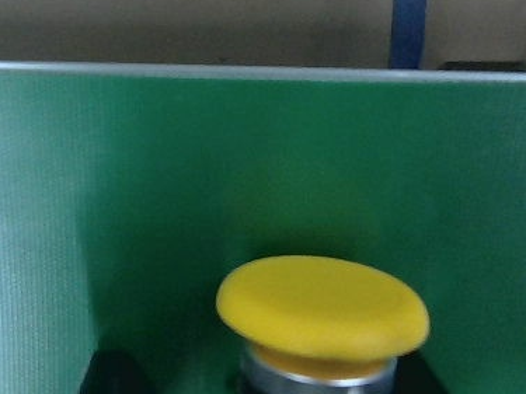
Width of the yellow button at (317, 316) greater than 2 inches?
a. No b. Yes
a.

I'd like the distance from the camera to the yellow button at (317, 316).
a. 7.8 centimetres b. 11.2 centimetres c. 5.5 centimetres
b.

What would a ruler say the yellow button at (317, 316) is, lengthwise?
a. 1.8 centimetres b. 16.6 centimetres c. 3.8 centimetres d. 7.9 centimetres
c.

